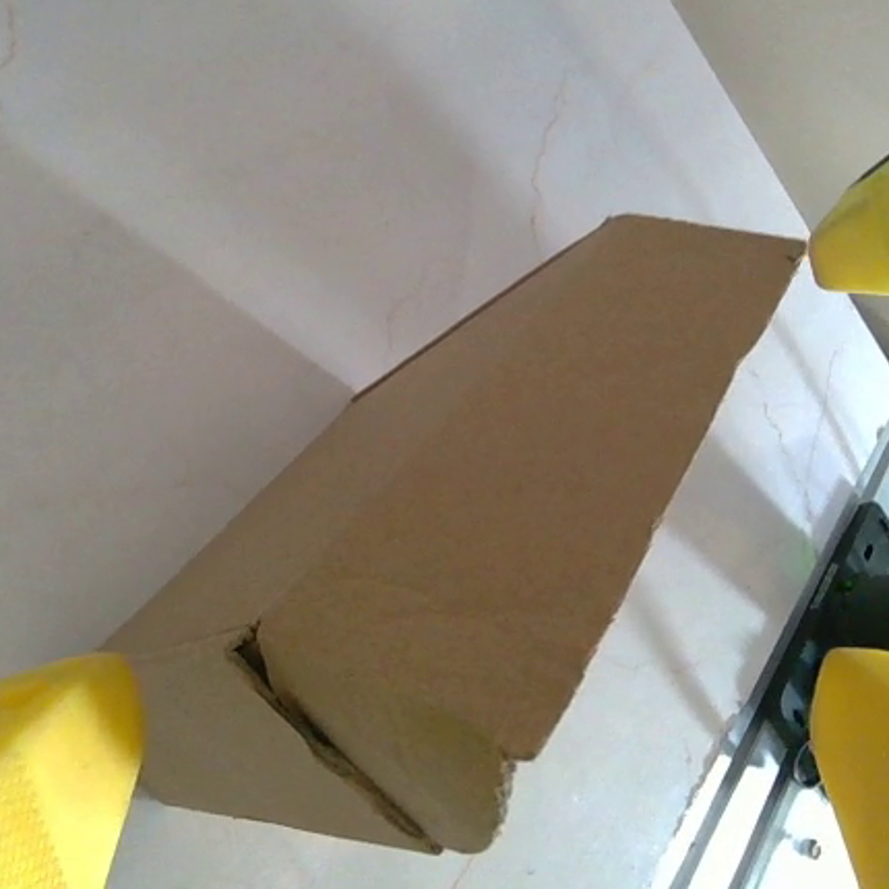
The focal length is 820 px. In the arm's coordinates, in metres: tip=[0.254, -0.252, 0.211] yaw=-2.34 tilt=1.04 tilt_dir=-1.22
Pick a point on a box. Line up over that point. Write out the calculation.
Box: at (503, 559)
Going straight down, the gripper lands at: (358, 709)
Offset right in the image ≈ 0.018 m
Offset up in the image ≈ 0.022 m
Image right, in the arm's axes = (cos(yaw), sin(yaw)) = (cos(-2.34), sin(-2.34)) = (-0.696, -0.718)
Image up, in the arm's axes = (-sin(yaw), cos(yaw)) = (0.718, -0.696)
Move = offset right · image right + offset up · image up = 0.018 · (-0.696, -0.718) + 0.022 · (0.718, -0.696) = (0.003, -0.028) m
New position = tip + move = (0.254, -0.252) + (0.003, -0.028) = (0.257, -0.280) m
Length of the move = √(0.003² + (-0.028)²) = 0.028 m
Lined up to begin with (within 0.02 m)? 0.028 ≥ 0.02, so no
